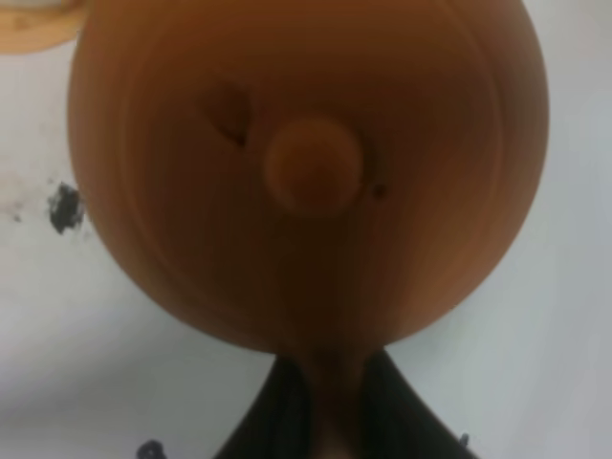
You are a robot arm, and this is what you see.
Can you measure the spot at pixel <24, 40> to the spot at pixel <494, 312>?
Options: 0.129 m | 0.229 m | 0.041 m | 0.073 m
0.229 m
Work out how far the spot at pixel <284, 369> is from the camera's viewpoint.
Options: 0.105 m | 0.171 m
0.105 m
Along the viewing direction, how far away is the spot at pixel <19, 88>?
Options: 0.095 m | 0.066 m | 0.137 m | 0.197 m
0.137 m
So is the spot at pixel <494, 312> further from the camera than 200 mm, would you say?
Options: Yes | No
Yes
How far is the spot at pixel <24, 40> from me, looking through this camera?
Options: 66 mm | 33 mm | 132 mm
132 mm
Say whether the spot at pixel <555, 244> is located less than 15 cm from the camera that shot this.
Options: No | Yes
No
